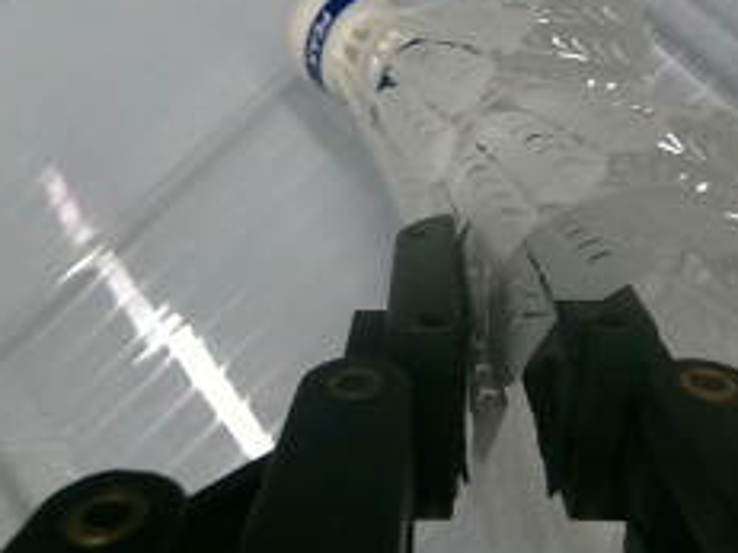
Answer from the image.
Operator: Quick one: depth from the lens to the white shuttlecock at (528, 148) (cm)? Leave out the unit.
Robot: 11.6
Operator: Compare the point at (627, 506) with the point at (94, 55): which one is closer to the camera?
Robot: point at (627, 506)
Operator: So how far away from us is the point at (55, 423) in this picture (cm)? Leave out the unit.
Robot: 18.9
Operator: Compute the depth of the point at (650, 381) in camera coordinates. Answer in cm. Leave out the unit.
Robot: 7.1
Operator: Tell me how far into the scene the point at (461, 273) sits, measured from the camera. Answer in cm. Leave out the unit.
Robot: 9.7
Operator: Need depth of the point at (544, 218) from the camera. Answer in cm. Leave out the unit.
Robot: 10.6
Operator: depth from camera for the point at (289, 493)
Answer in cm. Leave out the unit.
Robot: 5.9
